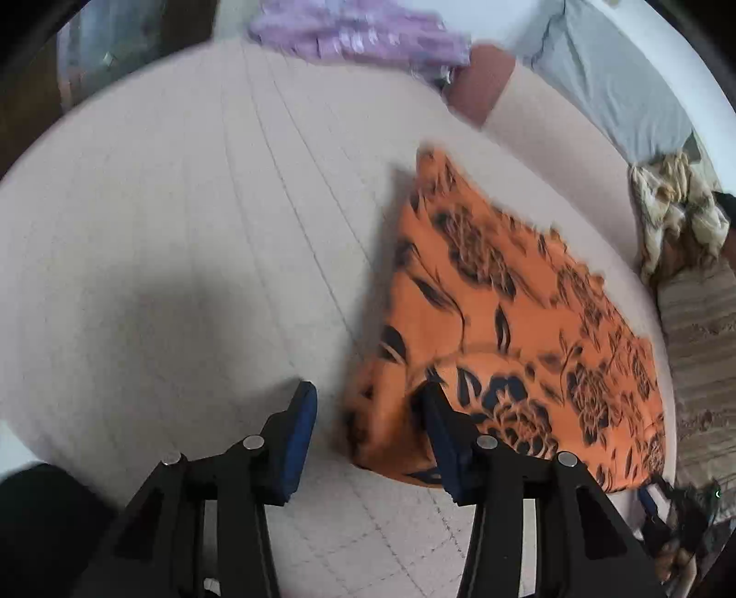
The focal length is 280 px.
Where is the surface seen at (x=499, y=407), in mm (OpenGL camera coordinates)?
(74, -52, -139)

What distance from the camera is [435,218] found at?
0.19m

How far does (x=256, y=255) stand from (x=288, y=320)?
45 millimetres

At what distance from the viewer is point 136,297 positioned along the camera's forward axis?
0.11 meters

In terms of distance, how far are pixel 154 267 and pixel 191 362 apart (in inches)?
2.45

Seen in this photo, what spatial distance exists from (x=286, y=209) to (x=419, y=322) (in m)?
0.11

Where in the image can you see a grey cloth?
(612, 77)

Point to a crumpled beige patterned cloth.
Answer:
(676,207)

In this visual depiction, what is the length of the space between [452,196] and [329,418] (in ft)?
0.63

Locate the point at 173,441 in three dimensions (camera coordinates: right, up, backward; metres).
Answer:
(-0.086, -0.057, -0.095)

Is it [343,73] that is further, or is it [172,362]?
[343,73]

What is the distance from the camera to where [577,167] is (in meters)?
0.45

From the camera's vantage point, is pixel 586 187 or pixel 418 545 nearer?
pixel 418 545

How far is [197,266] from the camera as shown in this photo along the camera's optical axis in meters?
0.13

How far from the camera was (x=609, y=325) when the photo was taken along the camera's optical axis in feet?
0.83

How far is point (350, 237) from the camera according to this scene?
181mm

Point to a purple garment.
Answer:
(359, 36)

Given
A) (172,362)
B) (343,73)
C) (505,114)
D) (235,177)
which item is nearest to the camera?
(172,362)

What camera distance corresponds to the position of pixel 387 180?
230 mm

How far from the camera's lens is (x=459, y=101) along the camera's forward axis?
1.472ft
